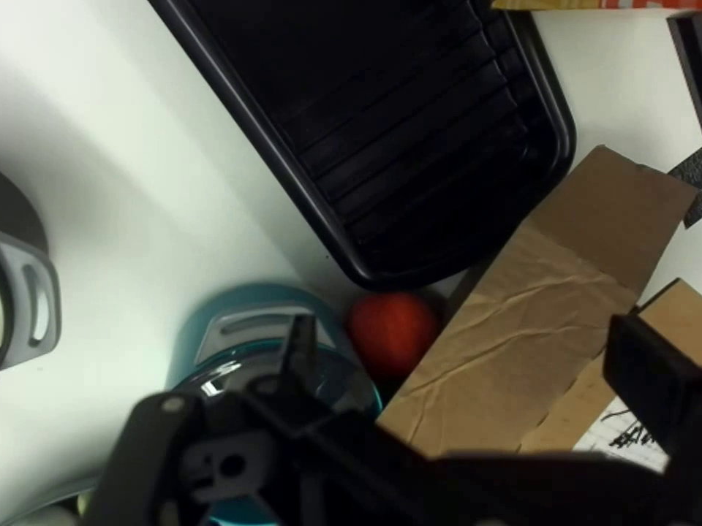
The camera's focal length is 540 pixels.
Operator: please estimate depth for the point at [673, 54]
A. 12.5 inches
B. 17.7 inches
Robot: A
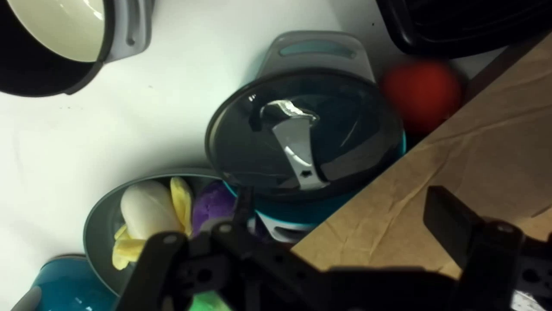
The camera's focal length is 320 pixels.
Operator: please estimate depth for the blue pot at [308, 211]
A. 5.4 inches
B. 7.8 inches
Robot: B
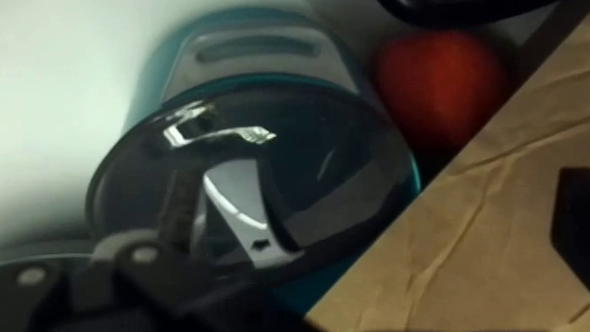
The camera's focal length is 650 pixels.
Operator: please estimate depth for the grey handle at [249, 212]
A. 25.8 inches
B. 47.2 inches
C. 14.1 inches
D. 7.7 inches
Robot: D
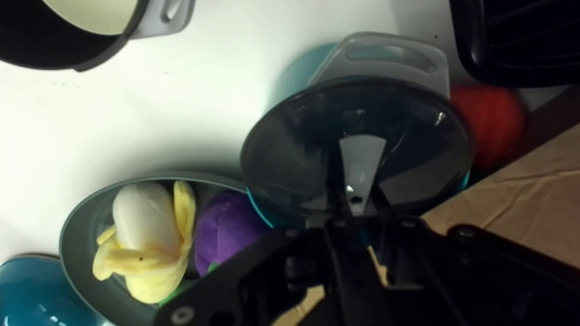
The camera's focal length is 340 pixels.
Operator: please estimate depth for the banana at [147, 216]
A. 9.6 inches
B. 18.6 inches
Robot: A
